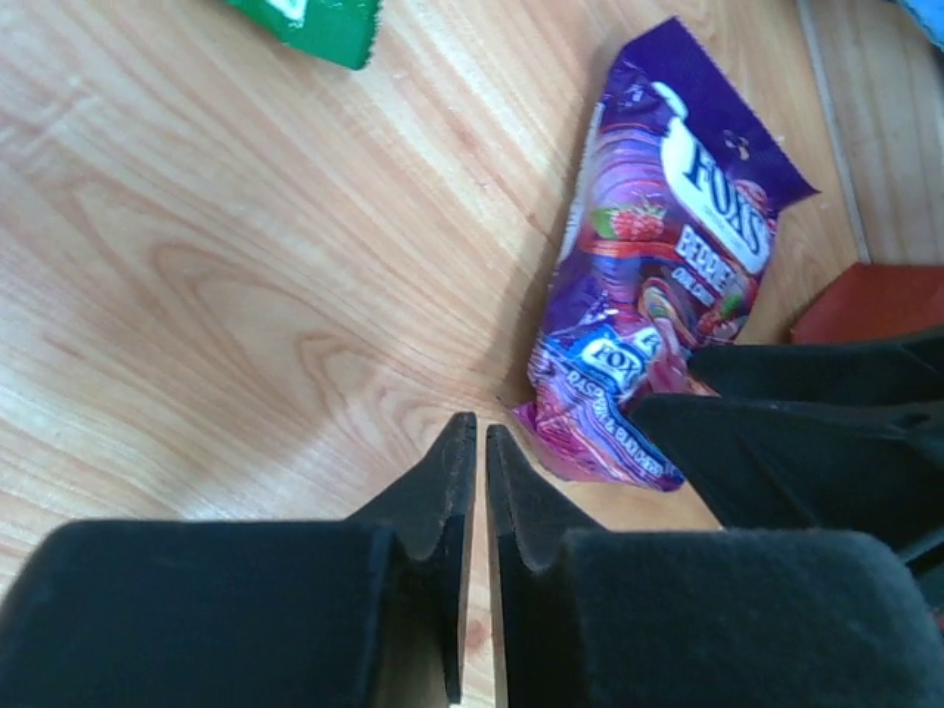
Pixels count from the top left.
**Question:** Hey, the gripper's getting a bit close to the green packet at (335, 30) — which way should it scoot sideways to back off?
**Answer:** Right

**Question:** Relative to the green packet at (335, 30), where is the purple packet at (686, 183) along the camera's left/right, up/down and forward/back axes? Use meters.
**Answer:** Right 0.109 m, down 0.018 m and forward 0.064 m

